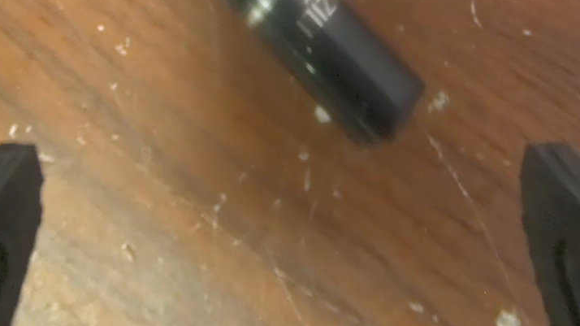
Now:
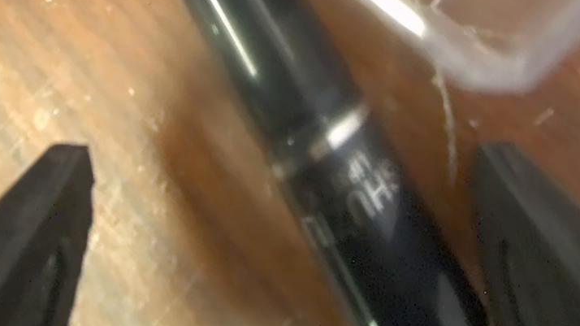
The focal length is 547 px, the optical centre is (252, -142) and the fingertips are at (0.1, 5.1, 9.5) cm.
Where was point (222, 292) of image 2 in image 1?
[191, 167]
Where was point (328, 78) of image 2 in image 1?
out of view
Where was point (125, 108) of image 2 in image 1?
[97, 42]
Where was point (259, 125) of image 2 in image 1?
out of view
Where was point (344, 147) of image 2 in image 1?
out of view
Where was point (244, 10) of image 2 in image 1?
out of view
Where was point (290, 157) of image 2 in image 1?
[256, 6]
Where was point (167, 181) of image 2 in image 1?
[139, 91]
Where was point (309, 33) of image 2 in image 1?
out of view
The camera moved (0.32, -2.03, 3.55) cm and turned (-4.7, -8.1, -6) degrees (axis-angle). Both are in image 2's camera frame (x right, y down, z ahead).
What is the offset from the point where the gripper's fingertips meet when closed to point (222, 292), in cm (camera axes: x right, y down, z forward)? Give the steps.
Same point in image 1: (191, 167)
Lens distortion: small
With the camera's turn undone = (191, 167) rotated by (4.7, 8.1, 6) degrees = (241, 104)
Disparity in y = 104 − 292 = -188 px
Pixels from centre = 104 − (-142) = 246 px
Depth = (focal length × move down − pixels from centre × move ahead) ÷ disparity = (547 × (-2.03) − 246 × 3.55) ÷ (-188) = (-1110.41 − 873.3) ÷ (-188) = -1983.71 ÷ (-188) = 10.6 cm
Right of the camera ≈ -0.6 cm
Down from the camera ≈ 7.9 cm
From the fingertips = (right, down, depth) − fingertips = (-0.6, 7.9, 10.6) − (0.1, 5.1, 9.5) = (-0.7, 2.8, 1.1) cm
Between the fingers? no
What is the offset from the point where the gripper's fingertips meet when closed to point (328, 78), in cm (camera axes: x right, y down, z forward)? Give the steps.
Same point in image 1: out of view, so can't triangulate
Depth by eye ≈ 9.2 cm
Right of the camera ≈ 1.3 cm
Down from the camera ≈ 3.5 cm
From the fingertips = (right, down, depth) − fingertips = (1.3, 3.5, 9.2) − (0.1, 5.1, 9.5) = (1.2, -1.6, -0.3) cm
Between the fingers? maybe
